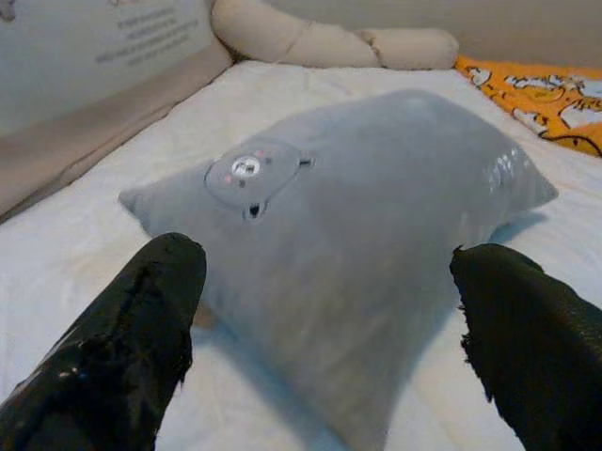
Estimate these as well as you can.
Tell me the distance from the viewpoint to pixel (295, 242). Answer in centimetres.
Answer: It's 26.2 centimetres away.
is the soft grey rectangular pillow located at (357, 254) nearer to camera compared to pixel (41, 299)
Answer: yep
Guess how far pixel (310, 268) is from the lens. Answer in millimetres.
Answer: Pixel (310, 268) sits about 254 millimetres away.
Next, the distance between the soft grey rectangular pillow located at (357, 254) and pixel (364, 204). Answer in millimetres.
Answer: I'd say 39 millimetres.
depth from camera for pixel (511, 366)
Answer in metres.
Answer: Around 0.078 metres.
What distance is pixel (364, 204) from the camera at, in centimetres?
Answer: Roughly 27.1 centimetres from the viewpoint.
